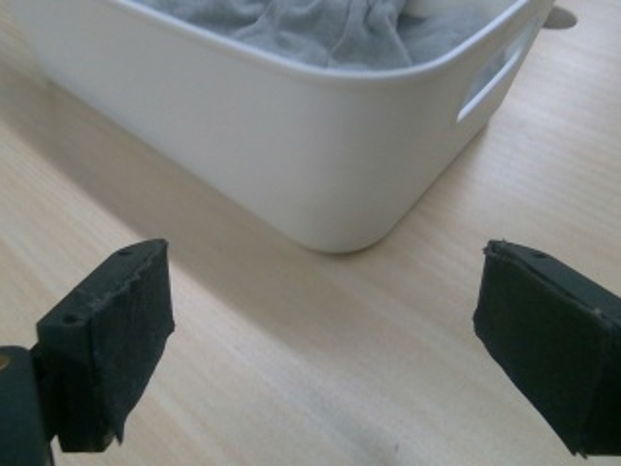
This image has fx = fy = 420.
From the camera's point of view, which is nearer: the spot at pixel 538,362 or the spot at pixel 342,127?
spot at pixel 538,362
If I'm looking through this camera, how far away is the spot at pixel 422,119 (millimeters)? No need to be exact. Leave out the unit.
137
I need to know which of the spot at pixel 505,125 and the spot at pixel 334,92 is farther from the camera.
spot at pixel 505,125
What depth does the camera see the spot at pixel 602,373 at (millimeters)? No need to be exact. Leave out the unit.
68
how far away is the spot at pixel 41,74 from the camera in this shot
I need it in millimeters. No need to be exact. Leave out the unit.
274
